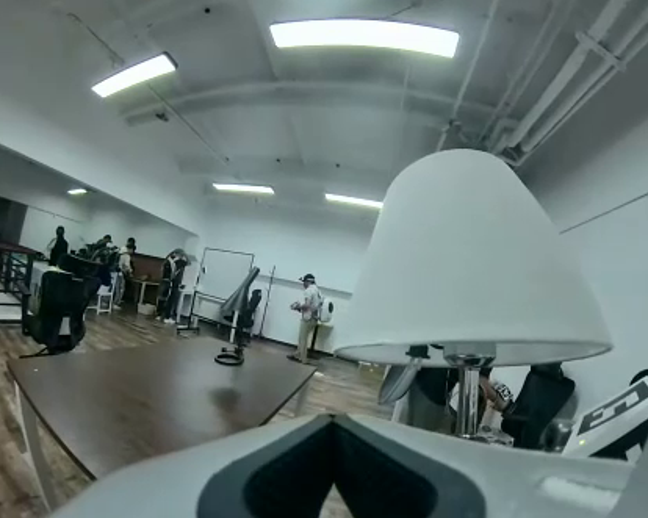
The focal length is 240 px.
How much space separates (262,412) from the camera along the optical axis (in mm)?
637

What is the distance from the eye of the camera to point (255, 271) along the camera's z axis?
1.255 metres

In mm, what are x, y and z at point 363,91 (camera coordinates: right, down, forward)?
(404, -1784, 2286)

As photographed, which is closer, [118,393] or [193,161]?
[118,393]

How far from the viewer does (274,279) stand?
4.718 metres

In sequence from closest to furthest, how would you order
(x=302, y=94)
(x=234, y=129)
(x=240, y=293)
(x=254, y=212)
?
(x=240, y=293)
(x=302, y=94)
(x=234, y=129)
(x=254, y=212)

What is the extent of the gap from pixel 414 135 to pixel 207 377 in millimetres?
3170

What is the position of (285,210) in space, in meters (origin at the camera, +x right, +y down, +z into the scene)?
(-0.795, -1.022, 4.936)

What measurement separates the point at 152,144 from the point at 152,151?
0.111 metres

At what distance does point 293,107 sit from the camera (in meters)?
2.589

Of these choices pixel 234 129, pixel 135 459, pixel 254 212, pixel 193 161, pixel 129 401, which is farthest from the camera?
pixel 254 212

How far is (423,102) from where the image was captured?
214.0cm

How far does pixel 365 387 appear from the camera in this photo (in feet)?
10.153

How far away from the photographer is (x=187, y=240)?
4732mm

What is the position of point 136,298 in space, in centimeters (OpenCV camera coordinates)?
(-415.6, 73.1, 443.0)

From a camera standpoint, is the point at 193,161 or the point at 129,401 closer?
the point at 129,401

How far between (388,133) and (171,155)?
12.591ft

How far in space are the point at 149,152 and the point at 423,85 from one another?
4300mm

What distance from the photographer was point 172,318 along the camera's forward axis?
4.236 meters

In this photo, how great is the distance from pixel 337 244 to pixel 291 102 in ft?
8.976

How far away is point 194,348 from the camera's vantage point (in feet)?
3.675

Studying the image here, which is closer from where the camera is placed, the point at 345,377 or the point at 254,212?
the point at 345,377

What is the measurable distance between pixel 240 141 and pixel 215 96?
88.0 cm
